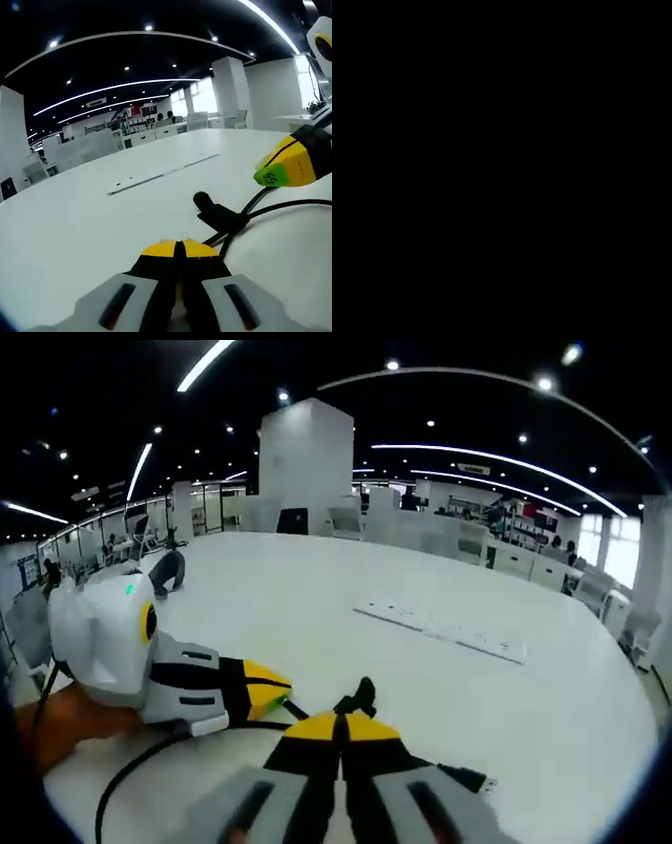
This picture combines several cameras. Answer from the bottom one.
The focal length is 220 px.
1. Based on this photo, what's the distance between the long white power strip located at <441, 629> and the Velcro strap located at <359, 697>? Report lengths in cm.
18.5 cm
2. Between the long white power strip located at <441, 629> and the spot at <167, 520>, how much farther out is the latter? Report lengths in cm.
412.2 cm
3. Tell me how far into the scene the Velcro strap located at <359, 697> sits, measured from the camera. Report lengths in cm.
18.5 cm
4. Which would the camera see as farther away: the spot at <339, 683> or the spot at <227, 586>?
the spot at <227, 586>
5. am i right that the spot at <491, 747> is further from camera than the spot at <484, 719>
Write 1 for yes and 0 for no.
0
